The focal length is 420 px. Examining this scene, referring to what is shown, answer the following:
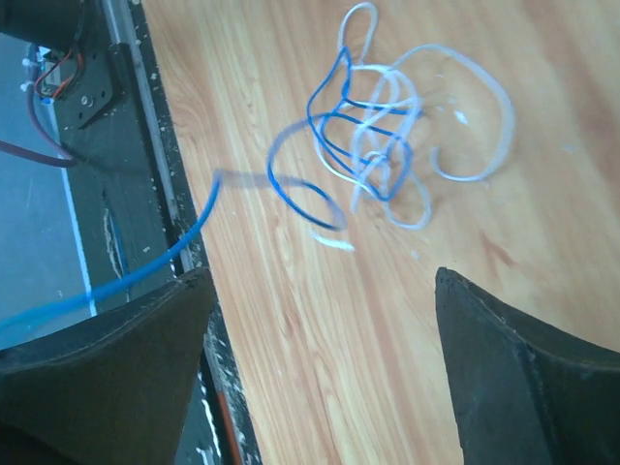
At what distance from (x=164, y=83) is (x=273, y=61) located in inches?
4.68

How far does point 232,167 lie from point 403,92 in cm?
14.0

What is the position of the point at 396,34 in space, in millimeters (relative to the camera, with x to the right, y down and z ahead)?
(51, -116, 238)

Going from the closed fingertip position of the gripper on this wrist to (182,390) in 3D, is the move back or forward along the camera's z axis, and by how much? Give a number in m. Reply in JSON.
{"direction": "back", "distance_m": 0.026}

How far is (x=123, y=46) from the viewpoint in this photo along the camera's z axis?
1.272 ft

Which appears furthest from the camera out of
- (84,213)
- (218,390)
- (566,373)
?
(84,213)

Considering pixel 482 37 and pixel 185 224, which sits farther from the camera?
pixel 185 224

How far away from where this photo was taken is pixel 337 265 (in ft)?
0.863

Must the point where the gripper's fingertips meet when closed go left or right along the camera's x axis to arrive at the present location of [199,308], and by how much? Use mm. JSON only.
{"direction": "left", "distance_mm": 39}

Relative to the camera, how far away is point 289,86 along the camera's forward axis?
28.2 cm

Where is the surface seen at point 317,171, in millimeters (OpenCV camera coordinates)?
(5, -39, 271)

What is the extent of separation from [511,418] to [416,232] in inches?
6.34

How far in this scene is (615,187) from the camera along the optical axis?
17.9 cm

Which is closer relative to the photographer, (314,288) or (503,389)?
(503,389)

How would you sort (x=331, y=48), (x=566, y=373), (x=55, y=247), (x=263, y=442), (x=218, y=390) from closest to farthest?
(x=566, y=373) → (x=331, y=48) → (x=263, y=442) → (x=218, y=390) → (x=55, y=247)

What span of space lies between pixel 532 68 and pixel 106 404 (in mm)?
221

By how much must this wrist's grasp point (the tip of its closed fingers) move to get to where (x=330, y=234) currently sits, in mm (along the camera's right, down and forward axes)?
(10, -16, 116)

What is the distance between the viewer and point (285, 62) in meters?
0.284

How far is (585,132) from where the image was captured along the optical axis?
0.608 ft

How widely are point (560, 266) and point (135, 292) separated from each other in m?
0.330

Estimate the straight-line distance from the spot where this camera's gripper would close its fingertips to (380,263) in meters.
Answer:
0.104

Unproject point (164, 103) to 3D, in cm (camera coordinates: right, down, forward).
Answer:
(-12.4, -11.0, 36.0)

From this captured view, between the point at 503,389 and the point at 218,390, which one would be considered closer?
the point at 503,389

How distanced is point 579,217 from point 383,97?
0.125m

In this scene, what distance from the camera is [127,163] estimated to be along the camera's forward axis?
382 millimetres

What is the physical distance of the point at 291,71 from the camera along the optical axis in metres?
0.282

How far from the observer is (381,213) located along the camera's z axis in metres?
0.245
